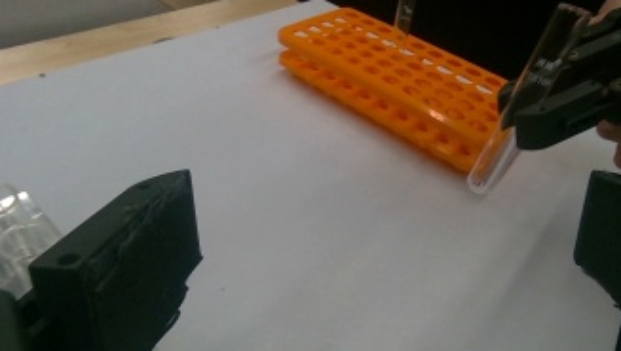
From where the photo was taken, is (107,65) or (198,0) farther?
(198,0)

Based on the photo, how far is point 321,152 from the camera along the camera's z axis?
0.36m

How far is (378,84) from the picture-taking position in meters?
0.37

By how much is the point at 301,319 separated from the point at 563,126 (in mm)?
173

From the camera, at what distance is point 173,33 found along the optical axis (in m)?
0.52

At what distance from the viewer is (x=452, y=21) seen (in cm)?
104.7

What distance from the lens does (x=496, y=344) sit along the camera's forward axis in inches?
9.53

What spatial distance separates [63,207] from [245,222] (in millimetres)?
119

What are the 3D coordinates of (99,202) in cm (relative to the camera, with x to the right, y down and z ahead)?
(-14.2, 1.8, 28.9)

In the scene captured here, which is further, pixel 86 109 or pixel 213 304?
pixel 86 109

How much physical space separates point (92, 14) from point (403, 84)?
6.212ft

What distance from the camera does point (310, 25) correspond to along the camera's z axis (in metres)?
0.44

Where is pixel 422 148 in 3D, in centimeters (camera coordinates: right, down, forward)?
(10.6, -2.5, 37.9)

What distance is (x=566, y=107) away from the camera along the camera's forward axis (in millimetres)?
177

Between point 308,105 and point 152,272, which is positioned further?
point 308,105

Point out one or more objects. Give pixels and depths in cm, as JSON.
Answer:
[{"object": "orange rack", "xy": [388, 86], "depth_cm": 36.8}, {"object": "held tube", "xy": [525, 103], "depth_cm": 19.0}]

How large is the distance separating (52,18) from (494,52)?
174.3cm

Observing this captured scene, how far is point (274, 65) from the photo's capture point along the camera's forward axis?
0.46 metres
